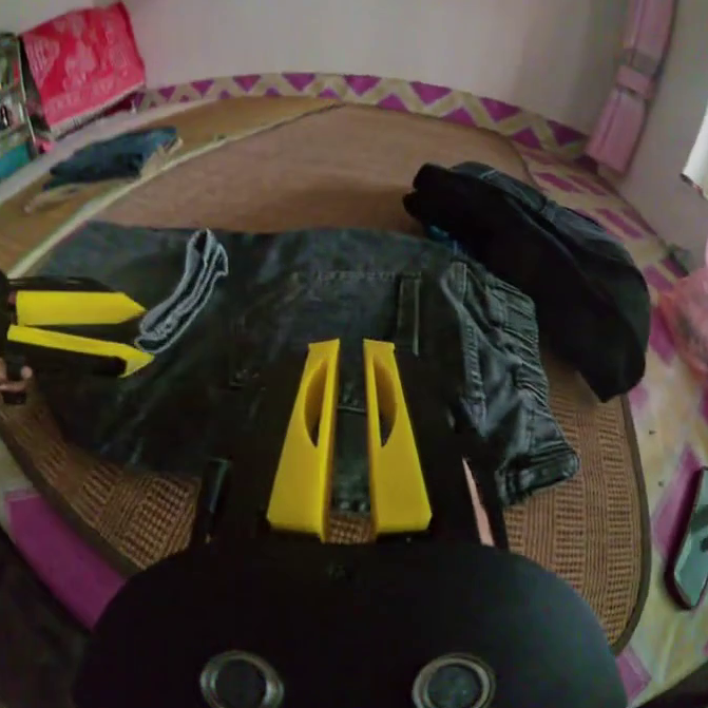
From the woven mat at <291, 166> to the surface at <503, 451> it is 67.9 cm.
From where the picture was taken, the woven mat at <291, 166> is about 59.0 cm away.
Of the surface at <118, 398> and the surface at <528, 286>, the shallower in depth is the surface at <118, 398>.
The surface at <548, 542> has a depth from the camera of 19.4 cm.
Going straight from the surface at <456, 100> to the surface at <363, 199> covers 141.3 cm.
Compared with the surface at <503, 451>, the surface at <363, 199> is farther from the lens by 29.5 cm.
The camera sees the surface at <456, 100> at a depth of 121.8 cm.
